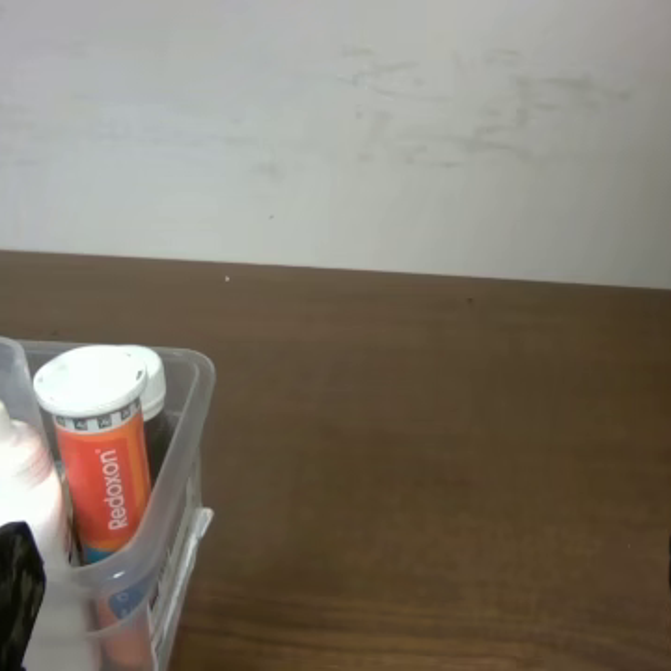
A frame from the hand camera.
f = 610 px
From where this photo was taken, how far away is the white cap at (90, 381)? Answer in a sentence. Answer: Its depth is about 7.5 inches.
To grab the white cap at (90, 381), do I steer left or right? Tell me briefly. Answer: Looks like left.
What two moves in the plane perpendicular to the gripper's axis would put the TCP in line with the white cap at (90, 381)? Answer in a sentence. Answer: You'd move 3.0 inches left and 0.9 inches down.
